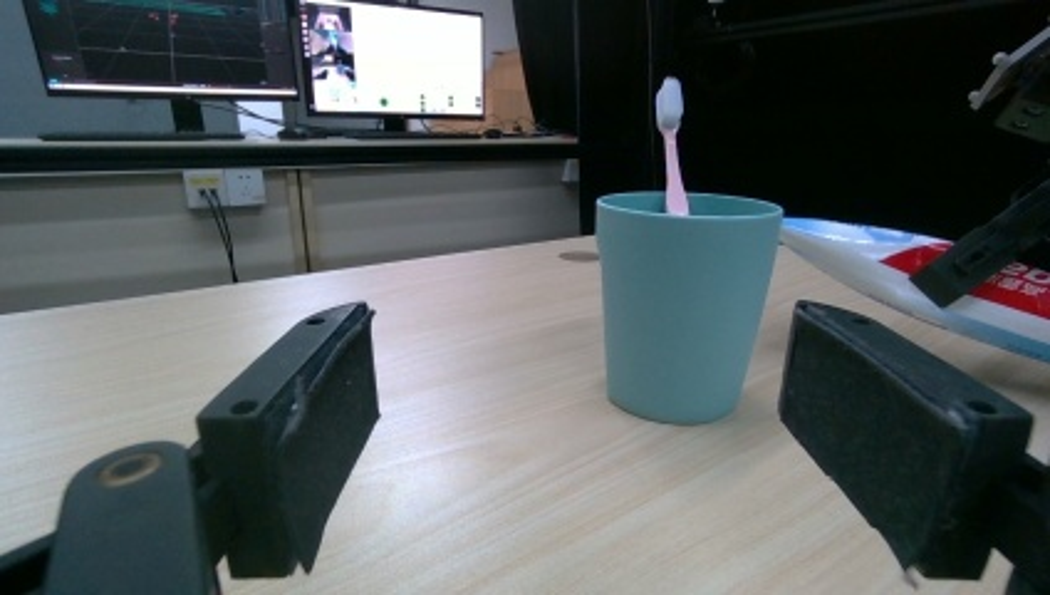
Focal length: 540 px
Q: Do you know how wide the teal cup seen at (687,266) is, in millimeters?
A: Approximately 70 millimeters
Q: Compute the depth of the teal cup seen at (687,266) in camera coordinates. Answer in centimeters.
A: Approximately 23 centimeters
